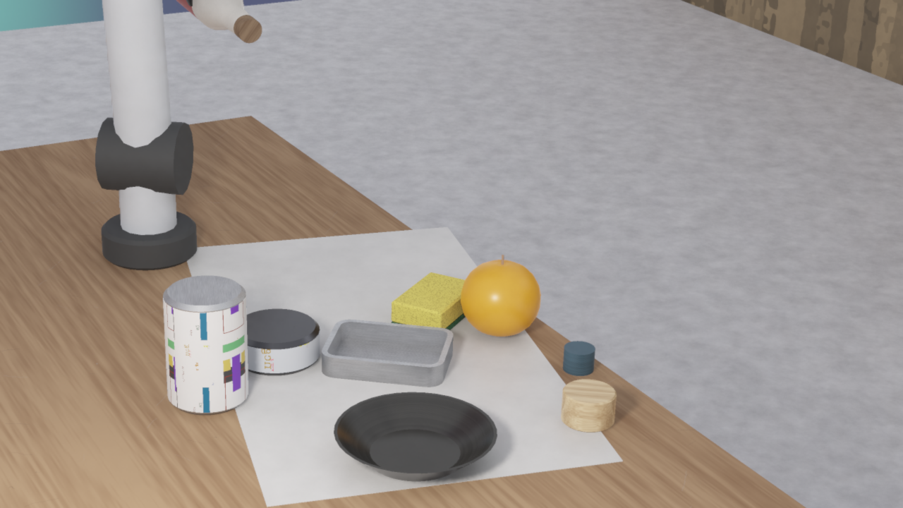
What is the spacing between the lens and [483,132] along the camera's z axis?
15.748ft

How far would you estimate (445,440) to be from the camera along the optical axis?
4.461 feet

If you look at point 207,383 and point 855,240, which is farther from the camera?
point 855,240

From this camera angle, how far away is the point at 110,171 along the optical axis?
1659 mm

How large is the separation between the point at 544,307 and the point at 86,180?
5.995ft

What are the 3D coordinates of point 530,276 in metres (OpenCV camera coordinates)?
(0.080, 0.022, 1.547)

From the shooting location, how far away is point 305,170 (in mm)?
2001

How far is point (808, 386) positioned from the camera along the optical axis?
10.809 ft

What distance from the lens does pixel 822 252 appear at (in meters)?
3.988

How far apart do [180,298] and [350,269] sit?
36.8cm

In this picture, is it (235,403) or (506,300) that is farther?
(506,300)

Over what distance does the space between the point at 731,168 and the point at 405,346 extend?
3173 mm

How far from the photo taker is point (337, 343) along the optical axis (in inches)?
59.96

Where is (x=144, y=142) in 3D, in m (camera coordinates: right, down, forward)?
(-0.330, -0.120, 1.649)

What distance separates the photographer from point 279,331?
1480mm

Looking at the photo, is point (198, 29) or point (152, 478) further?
point (198, 29)

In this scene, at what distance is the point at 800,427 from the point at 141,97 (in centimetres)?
189.8
